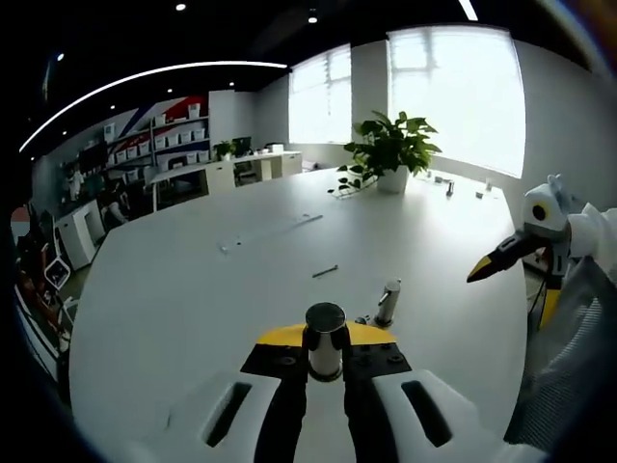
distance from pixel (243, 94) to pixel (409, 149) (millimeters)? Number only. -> 5716
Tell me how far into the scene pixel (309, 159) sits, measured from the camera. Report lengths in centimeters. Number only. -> 383.2
